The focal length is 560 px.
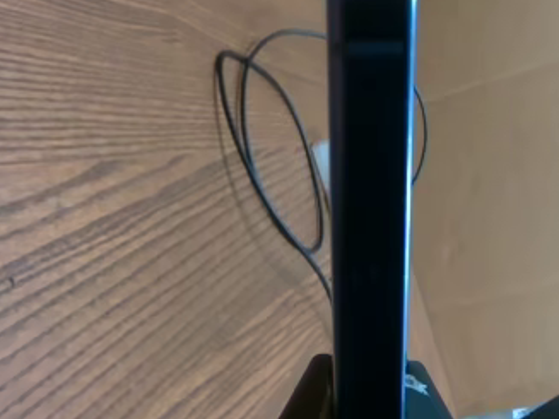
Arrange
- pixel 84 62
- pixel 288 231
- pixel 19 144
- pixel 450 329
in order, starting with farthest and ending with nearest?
pixel 450 329, pixel 288 231, pixel 84 62, pixel 19 144

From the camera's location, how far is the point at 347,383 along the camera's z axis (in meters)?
0.071

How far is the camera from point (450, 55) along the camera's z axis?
943 mm

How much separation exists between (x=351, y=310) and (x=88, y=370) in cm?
21.3

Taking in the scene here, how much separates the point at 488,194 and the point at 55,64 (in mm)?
825

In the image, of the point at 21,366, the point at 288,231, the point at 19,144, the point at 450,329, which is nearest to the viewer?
the point at 21,366

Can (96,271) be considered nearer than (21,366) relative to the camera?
No

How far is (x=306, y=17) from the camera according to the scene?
78.2 cm

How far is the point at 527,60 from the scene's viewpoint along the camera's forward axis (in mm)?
901

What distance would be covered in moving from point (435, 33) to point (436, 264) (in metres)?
0.420

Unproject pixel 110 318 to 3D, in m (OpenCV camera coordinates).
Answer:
(-0.076, 0.050, 0.273)

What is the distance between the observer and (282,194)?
514 millimetres

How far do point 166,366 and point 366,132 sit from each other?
265mm

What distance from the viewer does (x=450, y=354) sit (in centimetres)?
102.9

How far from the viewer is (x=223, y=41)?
19.12 inches

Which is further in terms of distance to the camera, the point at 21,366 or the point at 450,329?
the point at 450,329

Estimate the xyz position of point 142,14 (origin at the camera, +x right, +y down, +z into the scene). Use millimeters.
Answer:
(-87, -127, 376)

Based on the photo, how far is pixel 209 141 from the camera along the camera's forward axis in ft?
1.352

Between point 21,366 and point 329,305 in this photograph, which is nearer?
point 21,366

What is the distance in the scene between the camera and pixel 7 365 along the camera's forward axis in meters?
0.221

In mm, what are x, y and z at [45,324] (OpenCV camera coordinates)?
(-91, 45, 241)

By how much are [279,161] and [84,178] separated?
262 mm
